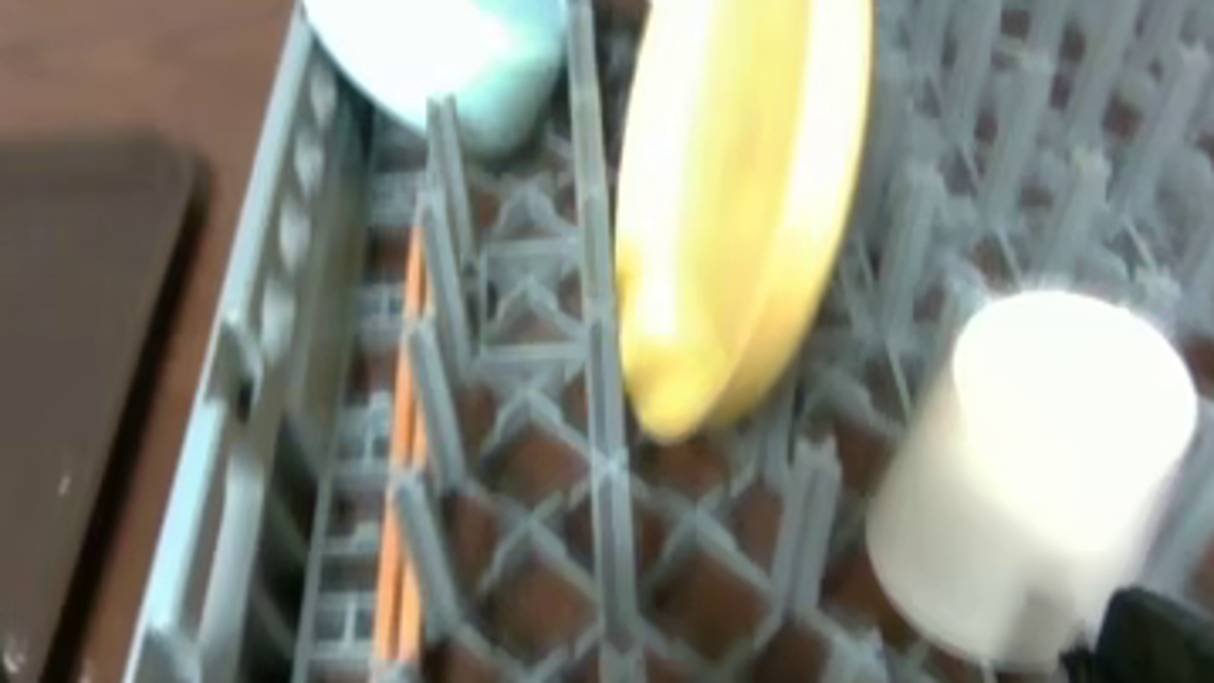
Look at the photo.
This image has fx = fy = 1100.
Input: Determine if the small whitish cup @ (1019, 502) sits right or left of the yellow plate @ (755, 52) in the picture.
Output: right
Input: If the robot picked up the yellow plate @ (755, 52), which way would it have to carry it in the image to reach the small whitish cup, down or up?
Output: down
